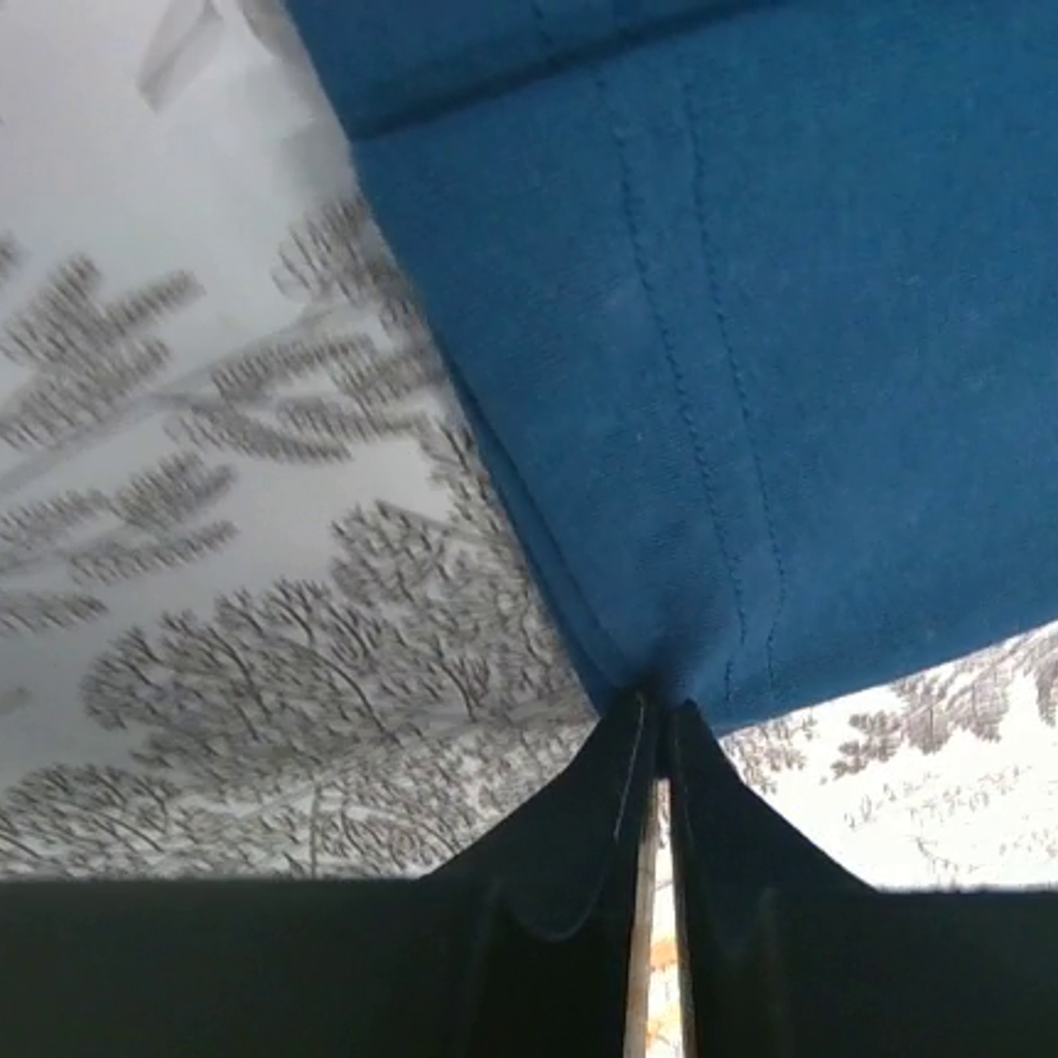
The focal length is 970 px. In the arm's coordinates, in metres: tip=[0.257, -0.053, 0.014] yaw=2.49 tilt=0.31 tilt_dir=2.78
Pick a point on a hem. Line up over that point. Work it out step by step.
Hem: at (661, 664)
Going straight down, the gripper lands at: (649, 695)
Gap right in the picture ~ 0.001 m
Gap up in the picture ~ 0.011 m
Picture right, in the arm's axes = (cos(yaw), sin(yaw)) = (cos(2.49), sin(2.49)) = (-0.795, 0.606)
Picture up, in the arm's axes = (-sin(yaw), cos(yaw)) = (-0.606, -0.795)
Move = gap right * picture right + gap up * picture up = 0.001 * (-0.795, 0.606) + 0.011 * (-0.606, -0.795) = (-0.007, -0.008) m
New position = tip + move = (0.257, -0.053) + (-0.007, -0.008) = (0.250, -0.061) m
Length of the move = sqrt((-0.007)**2 + (-0.008)**2) = 0.011 m
Already lined up (within 0.02 m)? 0.011 < 0.02, so yes
